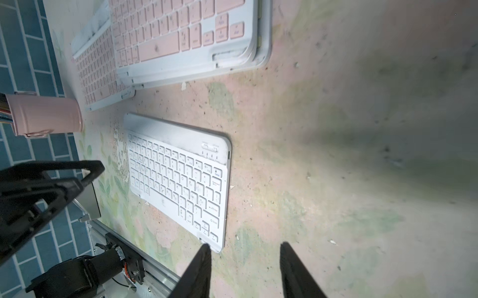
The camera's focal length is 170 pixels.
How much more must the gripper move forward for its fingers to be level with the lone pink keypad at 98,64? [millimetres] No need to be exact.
roughly 323 millimeters
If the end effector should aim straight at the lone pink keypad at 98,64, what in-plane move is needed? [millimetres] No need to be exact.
298 millimeters to the left, then 88 millimeters up
